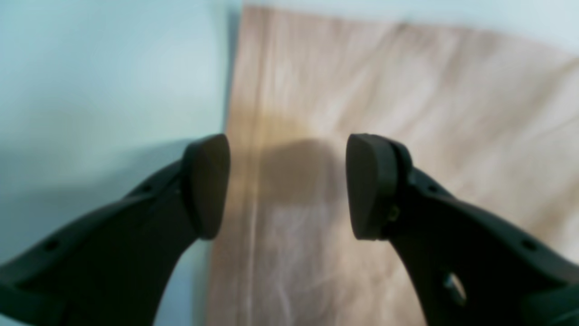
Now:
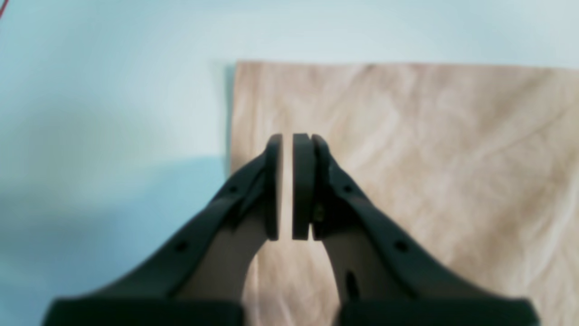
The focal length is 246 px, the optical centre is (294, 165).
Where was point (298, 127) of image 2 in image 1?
[315, 86]
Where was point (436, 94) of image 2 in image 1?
[481, 62]
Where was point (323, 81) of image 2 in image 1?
[348, 36]
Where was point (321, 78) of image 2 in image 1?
[346, 32]
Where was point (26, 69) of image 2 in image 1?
out of view
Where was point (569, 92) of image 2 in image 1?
out of view
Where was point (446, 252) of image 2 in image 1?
hidden
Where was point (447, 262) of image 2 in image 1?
hidden
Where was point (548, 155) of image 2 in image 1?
out of view
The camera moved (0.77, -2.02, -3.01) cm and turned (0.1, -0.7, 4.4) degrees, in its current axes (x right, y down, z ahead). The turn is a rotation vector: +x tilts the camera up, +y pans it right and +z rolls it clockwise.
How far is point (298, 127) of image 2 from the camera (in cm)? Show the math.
In image 1: (315, 86)
Lens distortion: small
With the camera's turn undone = (315, 86) rotated by (-0.1, 0.7, -4.4) degrees = (312, 85)
Parallax in y = 85 - 127 = -42 px
Pixels from centre = 85 - 165 = -80 px
Depth = (focal length * move down - pixels from centre * move ahead) / parallax = (246 * (-2.02) - (-80) * (-3.01)) / (-42) = (-496.92 - 240.8) / (-42) = -737.72 / (-42) = 17.6 cm
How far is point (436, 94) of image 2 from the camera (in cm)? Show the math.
In image 1: (481, 62)
Lens distortion: small
With the camera's turn undone = (481, 62) rotated by (-0.1, 0.7, -4.4) degrees = (477, 47)
Parallax in y = 47 - 94 = -47 px
Pixels from centre = 47 - 165 = -118 px
Depth = (focal length * move down - pixels from centre * move ahead) / parallax = (246 * (-2.02) - (-118) * (-3.01)) / (-47) = (-496.92 - 355.18) / (-47) = -852.1 / (-47) = 18.1 cm
